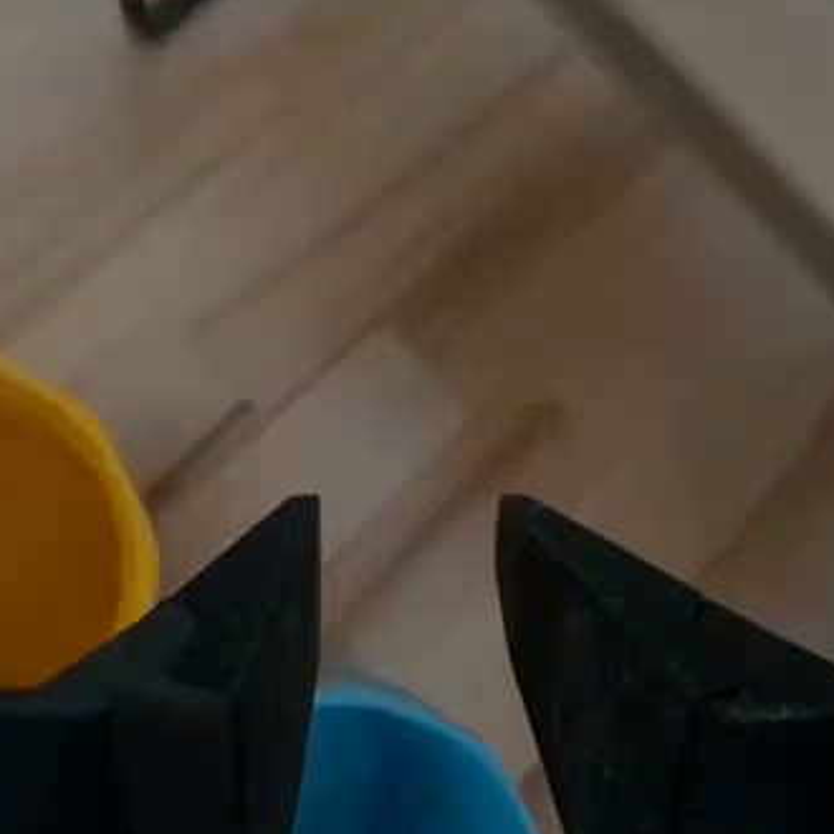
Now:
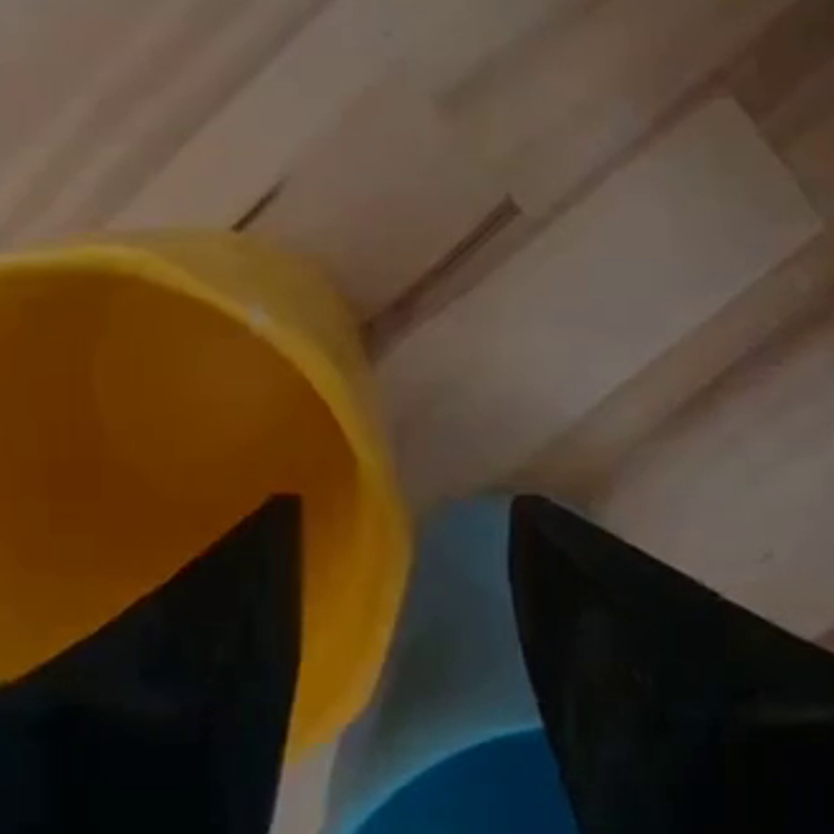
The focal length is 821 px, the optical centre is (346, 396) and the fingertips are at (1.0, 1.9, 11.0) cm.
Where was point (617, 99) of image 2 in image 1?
[321, 325]
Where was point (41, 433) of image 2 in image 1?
out of view
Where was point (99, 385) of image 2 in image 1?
out of view
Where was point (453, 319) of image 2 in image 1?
[204, 495]
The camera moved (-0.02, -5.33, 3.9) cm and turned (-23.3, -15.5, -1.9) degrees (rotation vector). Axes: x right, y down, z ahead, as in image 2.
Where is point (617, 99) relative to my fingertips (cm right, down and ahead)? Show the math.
Match in image 1: (321, 325)
Lens distortion: small
Corrected for the turn = (321, 325) rotated by (23.3, 15.5, 1.9) degrees = (571, -53)
Disparity in y = -53 - 99 = -152 px
Pixels from centre = -53 - 396 = -449 px
Depth = (focal length * move down - pixels from centre * move ahead) / disparity = (821 * (-5.33) - (-449) * 3.9) / (-152) = (-4375.93 - (-1751.1)) / (-152) = -2624.83 / (-152) = 17.3 cm
Right of the camera = (x - centre x) * depth / focal length = (617 - 346) * 17.3 / 821 = 5.7 cm
Down from the camera = (y - centre y) * depth / focal length = (99 - 396) * 17.3 / 821 = -6.3 cm
Offset = (right, down, depth) - fingertips = (5.7, -6.3, 17.3) - (1.0, 1.9, 11.0) = (4.7, -8.2, 6.3) cm
If I closed now, would that point be between the fingertips? no
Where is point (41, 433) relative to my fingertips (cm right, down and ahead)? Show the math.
Match in image 1: out of view, so can't triangulate
Depth by eye: about 17.6 cm
Right of the camera = (x - centre x) * depth / focal length = (41 - 346) * 17.6 / 821 = -6.5 cm
Down from the camera = (y - centre y) * depth / focal length = (433 - 396) * 17.6 / 821 = 0.8 cm
Offset = (right, down, depth) - fingertips = (-6.5, 0.8, 17.6) - (1.0, 1.9, 11.0) = (-7.5, -1.1, 6.6) cm
If I closed now, would that point be between the fingertips? no
